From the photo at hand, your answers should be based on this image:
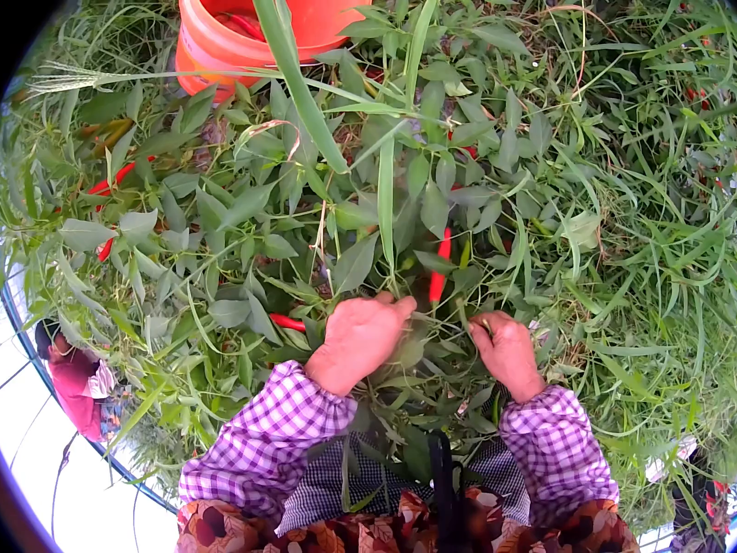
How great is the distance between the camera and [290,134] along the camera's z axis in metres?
0.21

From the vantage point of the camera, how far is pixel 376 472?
0.34 m

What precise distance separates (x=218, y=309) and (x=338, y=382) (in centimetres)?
16.9

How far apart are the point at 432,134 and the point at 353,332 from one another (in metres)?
0.22

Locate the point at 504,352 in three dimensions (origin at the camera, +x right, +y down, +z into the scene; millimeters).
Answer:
(162, 93, 303)

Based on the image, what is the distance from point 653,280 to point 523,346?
0.33 m

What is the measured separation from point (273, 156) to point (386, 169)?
0.475ft

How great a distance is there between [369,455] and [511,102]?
550 mm

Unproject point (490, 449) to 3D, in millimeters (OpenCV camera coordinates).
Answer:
(202, 298, 383)

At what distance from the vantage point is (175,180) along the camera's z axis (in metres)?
0.27

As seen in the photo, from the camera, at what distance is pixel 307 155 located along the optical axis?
232mm

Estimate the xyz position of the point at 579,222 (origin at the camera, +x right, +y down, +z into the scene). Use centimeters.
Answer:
(37.4, -9.9, 39.4)

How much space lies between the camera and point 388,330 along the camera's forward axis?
0.962 ft

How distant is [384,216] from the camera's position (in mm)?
170

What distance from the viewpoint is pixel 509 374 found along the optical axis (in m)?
0.29

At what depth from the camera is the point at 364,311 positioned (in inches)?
11.90

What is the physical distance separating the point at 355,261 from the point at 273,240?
0.09 meters

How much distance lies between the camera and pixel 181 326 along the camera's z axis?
0.923 ft
